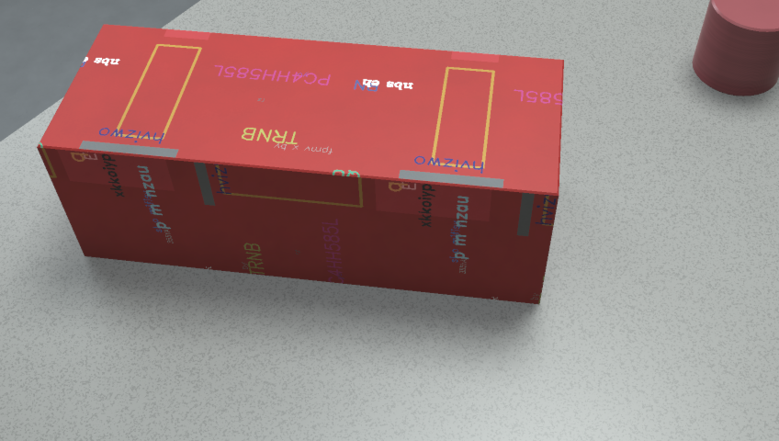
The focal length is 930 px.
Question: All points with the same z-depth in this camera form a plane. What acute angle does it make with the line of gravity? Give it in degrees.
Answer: 50

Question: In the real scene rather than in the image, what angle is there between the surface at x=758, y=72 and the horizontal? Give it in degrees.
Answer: 90

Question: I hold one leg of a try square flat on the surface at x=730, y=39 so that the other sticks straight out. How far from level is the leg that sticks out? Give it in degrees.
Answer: 0

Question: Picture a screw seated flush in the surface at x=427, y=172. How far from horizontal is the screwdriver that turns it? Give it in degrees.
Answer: 90

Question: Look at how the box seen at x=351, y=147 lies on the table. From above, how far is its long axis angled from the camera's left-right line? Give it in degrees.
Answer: 8

